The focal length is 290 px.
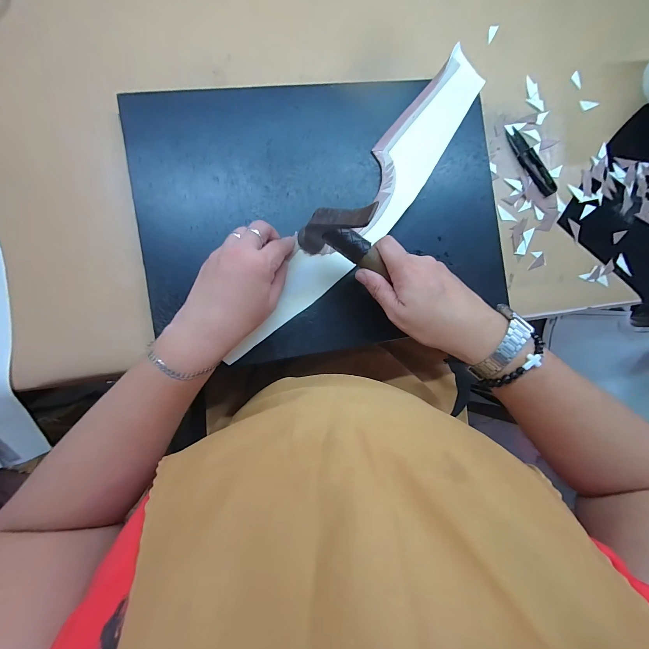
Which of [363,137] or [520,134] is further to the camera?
[520,134]

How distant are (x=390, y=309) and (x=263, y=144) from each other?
0.23m

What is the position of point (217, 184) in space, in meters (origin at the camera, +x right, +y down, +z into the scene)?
(-0.116, -0.152, 0.311)

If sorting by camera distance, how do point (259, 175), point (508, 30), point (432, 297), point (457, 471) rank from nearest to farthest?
1. point (457, 471)
2. point (432, 297)
3. point (259, 175)
4. point (508, 30)

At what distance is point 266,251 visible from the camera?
0.25 m

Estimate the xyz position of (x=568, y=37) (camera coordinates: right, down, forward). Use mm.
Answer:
(327, -383, 383)

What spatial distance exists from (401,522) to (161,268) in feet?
1.01

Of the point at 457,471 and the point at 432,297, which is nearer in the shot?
the point at 457,471

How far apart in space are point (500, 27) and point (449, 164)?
0.694 feet

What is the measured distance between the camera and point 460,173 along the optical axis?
34.1 cm

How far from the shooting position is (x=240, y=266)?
241 mm

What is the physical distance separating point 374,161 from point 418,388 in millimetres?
297

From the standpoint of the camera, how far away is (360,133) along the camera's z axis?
0.33 metres

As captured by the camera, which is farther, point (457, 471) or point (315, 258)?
point (315, 258)

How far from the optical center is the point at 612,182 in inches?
15.29

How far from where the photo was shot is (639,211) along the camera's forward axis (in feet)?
1.30

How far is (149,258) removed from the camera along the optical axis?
0.30 meters

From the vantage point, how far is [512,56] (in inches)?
14.70

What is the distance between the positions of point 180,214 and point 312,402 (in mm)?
241

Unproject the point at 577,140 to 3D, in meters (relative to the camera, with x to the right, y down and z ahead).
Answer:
(0.345, -0.251, 0.390)

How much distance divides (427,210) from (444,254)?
0.06 metres

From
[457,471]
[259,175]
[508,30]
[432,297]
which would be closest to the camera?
[457,471]

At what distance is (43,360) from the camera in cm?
31.3
